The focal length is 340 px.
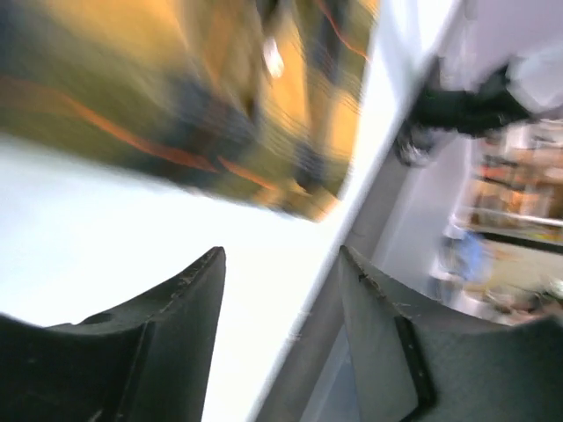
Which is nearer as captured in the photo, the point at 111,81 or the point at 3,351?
the point at 3,351

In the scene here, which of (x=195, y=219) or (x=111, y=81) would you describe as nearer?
(x=111, y=81)

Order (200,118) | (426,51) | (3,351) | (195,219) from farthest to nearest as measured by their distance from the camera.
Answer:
(426,51), (195,219), (200,118), (3,351)

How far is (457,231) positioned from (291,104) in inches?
30.22

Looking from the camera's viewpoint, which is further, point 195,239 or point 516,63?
point 516,63

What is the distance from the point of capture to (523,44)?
694mm

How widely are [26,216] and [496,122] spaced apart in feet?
1.69

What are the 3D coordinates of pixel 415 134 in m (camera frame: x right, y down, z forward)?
(0.192, -0.114, 0.513)

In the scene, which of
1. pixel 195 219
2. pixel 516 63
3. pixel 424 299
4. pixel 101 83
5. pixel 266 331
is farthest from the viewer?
pixel 516 63

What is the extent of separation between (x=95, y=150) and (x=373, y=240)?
391 mm

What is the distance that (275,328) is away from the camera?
0.34m

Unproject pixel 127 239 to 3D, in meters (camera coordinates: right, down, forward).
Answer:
(-0.095, 0.017, 0.202)

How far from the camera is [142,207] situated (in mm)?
206

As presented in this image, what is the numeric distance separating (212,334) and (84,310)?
11.0 centimetres

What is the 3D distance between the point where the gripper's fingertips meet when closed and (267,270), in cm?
16.6

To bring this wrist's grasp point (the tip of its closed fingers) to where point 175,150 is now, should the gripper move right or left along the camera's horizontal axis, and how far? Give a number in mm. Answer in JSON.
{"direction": "left", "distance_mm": 57}

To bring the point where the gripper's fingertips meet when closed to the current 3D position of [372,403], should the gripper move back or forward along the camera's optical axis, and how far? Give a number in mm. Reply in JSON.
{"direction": "back", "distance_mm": 55}

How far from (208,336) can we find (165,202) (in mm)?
123

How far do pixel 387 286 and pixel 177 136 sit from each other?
0.13 metres

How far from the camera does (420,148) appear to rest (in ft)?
1.75

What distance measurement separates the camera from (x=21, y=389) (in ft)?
0.13

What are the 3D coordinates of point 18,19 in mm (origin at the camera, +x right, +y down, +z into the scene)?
(-97, -68, 123)

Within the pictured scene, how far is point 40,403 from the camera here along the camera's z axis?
4.3 centimetres

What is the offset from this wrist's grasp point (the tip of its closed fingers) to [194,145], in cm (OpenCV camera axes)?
(-4.8, -5.3, 3.8)

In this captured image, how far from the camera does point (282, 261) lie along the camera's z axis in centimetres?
32.7

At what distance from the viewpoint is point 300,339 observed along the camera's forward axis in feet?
1.23

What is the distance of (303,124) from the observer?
249mm
